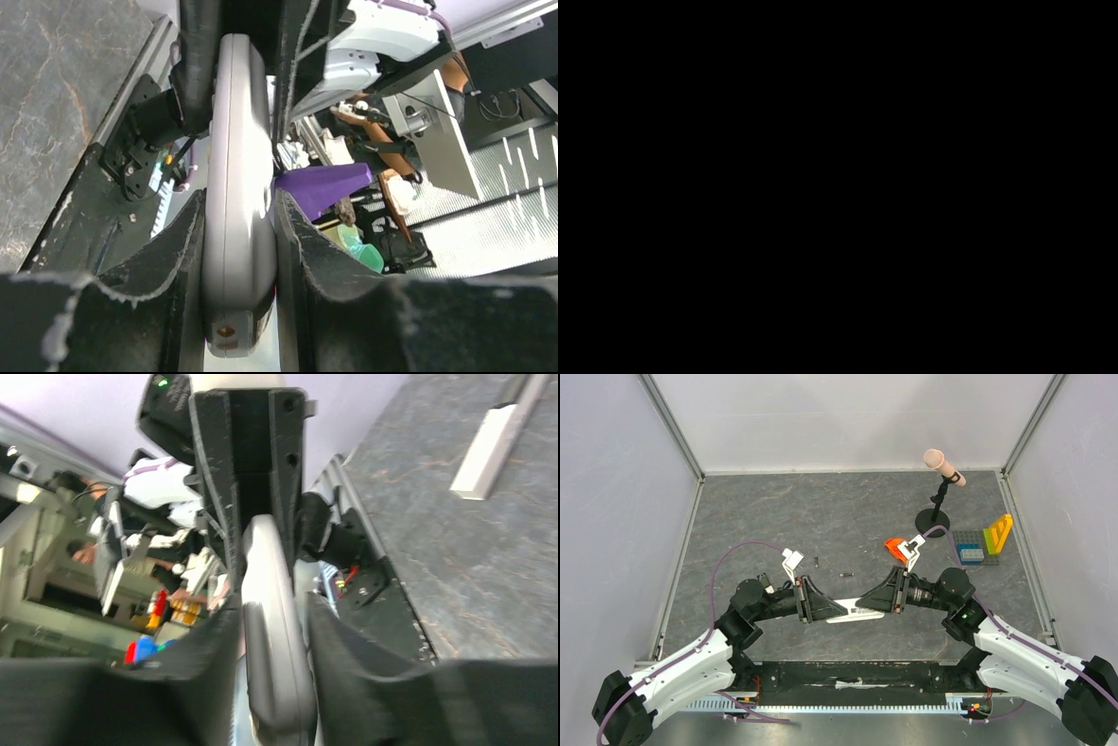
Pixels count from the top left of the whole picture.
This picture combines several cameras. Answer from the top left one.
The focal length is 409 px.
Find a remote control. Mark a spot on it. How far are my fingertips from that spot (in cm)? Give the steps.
Where the fingertips would meet: pixel (242, 199), depth: about 14.9 cm
Remote control: pixel (236, 107), depth: about 14.5 cm
Ahead = object depth - fingertip depth = 14.5 - 14.9 = -0.4 cm
Right of the fingertips: about -0.2 cm
Down from the fingertips: about -3.3 cm
Distance = sqrt(ahead^2 + right^2 + down^2) = sqrt((-0.4)^2 + (-0.2)^2 + (-3.3)^2) = 3.3 cm
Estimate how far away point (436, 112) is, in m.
0.954
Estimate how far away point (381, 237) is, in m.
3.761
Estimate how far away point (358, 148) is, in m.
1.512
